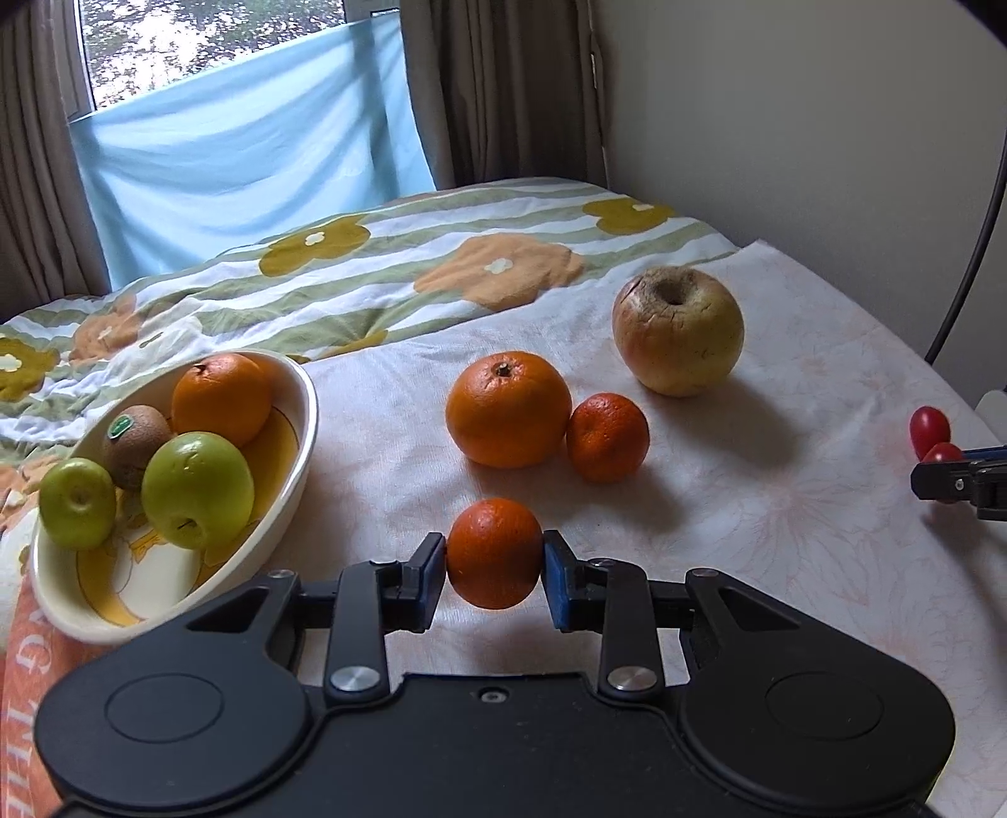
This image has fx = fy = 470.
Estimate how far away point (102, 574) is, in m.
0.18
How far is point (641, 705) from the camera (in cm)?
5.7
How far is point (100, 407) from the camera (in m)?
0.65
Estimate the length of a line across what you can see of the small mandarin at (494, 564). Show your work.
Real size ≈ 3.5 cm
Edge pixels: (494, 498), (494, 610)
Apparent size = 610 − 498 = 112 px
